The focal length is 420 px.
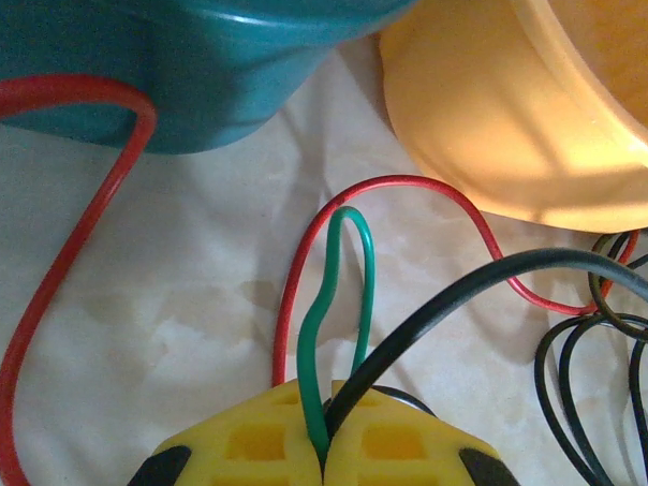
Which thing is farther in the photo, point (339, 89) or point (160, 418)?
point (339, 89)

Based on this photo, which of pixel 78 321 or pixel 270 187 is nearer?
pixel 78 321

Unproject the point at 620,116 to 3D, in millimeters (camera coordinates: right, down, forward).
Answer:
(62, -27, 89)

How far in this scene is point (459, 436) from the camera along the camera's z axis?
68 millimetres

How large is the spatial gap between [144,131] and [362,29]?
0.171ft

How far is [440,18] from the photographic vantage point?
4.43 inches

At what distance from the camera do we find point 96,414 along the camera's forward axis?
8.7 cm

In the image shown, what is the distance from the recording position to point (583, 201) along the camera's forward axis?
5.04 inches

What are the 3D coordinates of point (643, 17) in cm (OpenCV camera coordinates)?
(15.3, -10.8, 20.4)

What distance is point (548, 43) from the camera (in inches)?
3.37

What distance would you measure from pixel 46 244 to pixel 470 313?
0.410 ft

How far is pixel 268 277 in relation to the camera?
114 millimetres

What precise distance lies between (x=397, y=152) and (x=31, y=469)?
132 mm

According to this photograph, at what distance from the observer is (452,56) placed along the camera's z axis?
0.11 meters

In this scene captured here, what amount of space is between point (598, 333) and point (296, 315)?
0.442 ft

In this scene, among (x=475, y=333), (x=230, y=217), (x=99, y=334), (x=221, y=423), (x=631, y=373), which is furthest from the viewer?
(x=631, y=373)

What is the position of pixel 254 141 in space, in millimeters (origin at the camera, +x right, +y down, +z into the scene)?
(-20, -30, 124)

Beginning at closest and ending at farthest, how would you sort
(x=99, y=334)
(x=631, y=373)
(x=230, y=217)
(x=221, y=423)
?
(x=221, y=423) → (x=99, y=334) → (x=230, y=217) → (x=631, y=373)

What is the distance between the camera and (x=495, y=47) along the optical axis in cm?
10.0

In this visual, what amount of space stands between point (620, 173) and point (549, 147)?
21 millimetres

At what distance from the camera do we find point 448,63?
0.11 meters

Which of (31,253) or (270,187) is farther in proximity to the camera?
(270,187)
